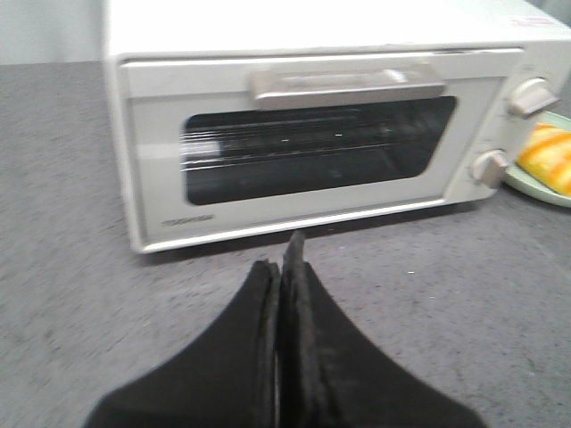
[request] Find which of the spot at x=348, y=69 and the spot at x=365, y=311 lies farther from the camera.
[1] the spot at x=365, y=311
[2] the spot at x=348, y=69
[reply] 1
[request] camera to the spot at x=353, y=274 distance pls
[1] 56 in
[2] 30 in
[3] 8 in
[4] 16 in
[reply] 4
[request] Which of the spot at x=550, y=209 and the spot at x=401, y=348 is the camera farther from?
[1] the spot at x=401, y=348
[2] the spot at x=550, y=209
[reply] 2
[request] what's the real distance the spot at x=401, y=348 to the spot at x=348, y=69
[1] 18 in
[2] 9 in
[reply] 2
